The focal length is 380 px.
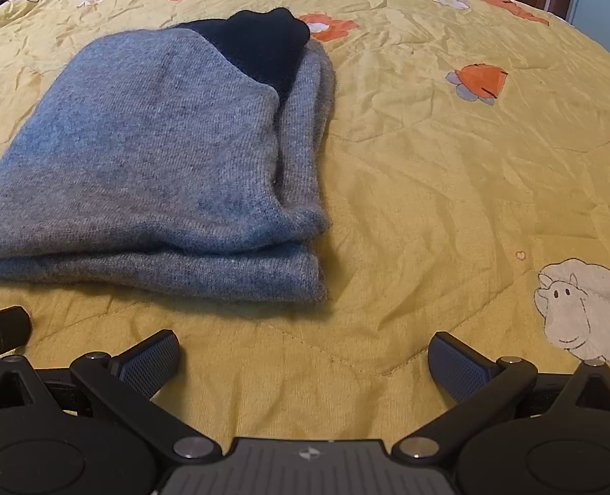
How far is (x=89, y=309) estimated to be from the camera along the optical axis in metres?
0.15

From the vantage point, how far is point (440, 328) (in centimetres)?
15.1

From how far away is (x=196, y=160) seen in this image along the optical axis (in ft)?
0.60

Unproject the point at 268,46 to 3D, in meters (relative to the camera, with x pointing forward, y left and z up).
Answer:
(0.245, 0.026, 0.142)

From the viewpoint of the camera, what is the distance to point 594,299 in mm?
156

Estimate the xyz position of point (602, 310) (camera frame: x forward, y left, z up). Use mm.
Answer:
(152, -152, -33)

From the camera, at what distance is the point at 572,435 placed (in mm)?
51

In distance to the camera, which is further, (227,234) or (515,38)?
(515,38)

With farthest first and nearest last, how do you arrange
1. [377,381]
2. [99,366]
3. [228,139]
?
[228,139]
[377,381]
[99,366]

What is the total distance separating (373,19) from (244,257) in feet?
1.28

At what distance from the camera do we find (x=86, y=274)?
5.97 inches

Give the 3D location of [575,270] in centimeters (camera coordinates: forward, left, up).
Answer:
(16.8, -14.4, -1.2)

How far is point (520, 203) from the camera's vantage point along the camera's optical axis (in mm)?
199

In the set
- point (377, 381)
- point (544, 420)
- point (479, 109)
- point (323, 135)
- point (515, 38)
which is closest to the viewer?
point (544, 420)

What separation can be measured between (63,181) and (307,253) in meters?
0.14

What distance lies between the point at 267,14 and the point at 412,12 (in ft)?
0.86

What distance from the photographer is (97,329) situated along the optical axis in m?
0.15

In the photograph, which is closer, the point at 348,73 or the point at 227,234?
the point at 227,234

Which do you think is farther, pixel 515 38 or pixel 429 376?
pixel 515 38

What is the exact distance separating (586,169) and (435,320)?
192 millimetres

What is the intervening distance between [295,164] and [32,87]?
0.34 meters

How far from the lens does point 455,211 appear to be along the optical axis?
0.628ft

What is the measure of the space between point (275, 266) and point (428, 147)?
14.1cm
